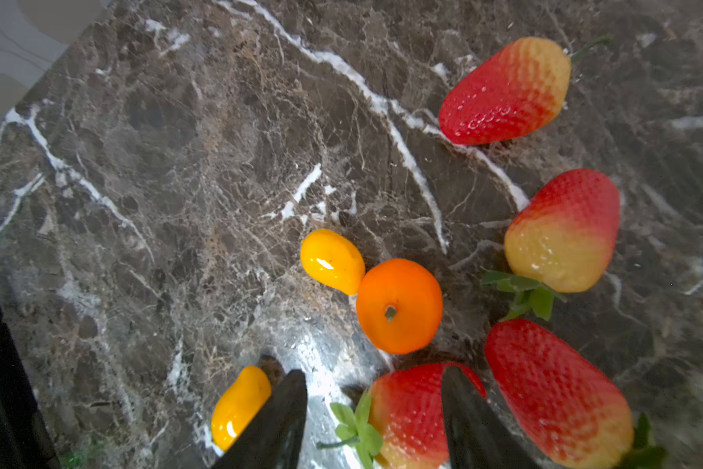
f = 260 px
**Question:** In this gripper-camera shot, is the strawberry at (405,414) positioned within 2 cm of the fingertips, measured point to point? (Y/N)
**Answer:** N

**Question:** Is your hand currently to the left of the tangerine at (399,306)? (Y/N)
**Answer:** Y

**Question:** Where is the tangerine at (399,306) vertically in the frame compared to the strawberry at (405,414), up or down?
**Answer:** up

